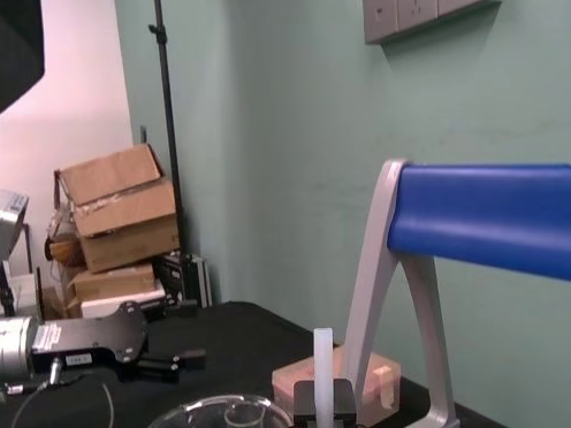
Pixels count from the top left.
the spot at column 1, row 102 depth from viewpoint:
1129 mm
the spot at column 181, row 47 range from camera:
1768 mm
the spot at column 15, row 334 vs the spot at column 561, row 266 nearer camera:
the spot at column 561, row 266
